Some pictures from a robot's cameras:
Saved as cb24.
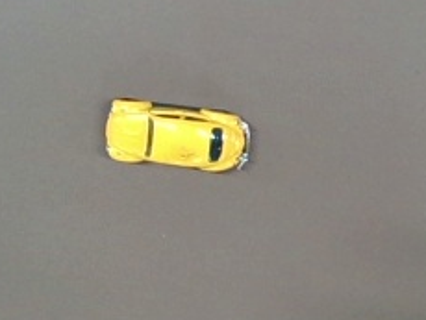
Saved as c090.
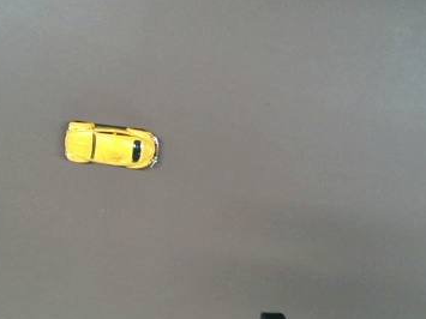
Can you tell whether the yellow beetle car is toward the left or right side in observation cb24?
Left.
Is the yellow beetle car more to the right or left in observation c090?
Left.
